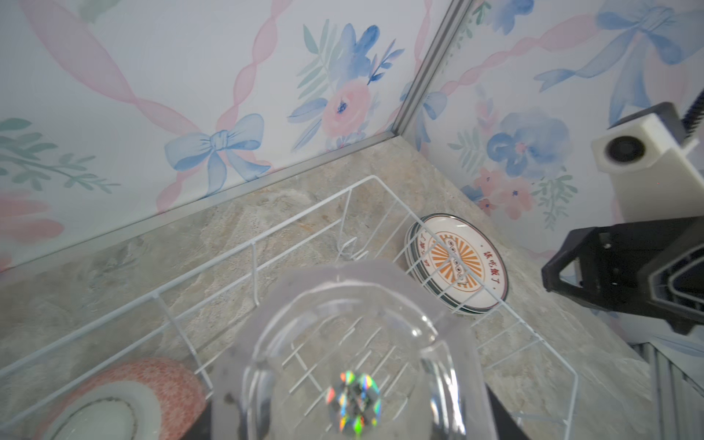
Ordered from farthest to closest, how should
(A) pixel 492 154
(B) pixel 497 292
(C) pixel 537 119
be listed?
(A) pixel 492 154, (C) pixel 537 119, (B) pixel 497 292

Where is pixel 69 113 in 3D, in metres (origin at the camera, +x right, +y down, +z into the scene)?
(-0.259, -0.098, 0.230)

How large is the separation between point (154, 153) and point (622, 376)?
0.83 m

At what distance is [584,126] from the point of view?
0.47 metres

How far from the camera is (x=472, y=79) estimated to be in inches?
22.18

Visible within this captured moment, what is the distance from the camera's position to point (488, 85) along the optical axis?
21.48 inches

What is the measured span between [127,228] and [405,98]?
64.7 cm

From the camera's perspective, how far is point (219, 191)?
1.378 ft

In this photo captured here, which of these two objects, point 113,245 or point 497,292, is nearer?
point 113,245

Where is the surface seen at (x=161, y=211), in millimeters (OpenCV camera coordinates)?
(-275, -20, 366)

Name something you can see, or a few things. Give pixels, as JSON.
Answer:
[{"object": "clear tumbler", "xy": [350, 343]}]

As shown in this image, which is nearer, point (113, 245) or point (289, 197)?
point (113, 245)

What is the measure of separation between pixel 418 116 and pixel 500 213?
325 mm

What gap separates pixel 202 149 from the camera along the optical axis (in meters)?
0.35

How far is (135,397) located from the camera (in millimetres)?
186

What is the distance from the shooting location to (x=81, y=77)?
0.725 feet

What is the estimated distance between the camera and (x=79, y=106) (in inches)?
9.13

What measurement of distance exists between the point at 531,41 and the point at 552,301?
48.0 cm
